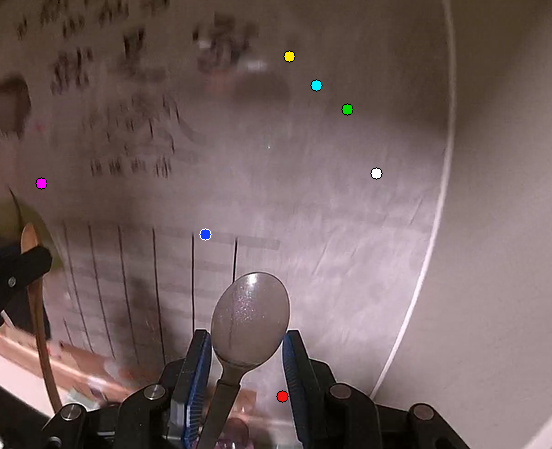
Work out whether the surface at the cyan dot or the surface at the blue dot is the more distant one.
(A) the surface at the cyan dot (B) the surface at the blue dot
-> B
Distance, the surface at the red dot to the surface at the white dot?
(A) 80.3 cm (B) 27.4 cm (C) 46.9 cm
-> B
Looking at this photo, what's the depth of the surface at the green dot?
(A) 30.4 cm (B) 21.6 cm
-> B
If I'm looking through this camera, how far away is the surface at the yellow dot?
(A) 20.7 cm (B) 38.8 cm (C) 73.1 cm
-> A
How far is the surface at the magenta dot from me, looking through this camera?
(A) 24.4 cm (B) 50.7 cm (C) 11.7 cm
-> A
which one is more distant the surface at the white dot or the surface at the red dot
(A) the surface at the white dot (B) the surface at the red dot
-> B
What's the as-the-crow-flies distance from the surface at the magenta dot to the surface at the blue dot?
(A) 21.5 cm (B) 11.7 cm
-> A
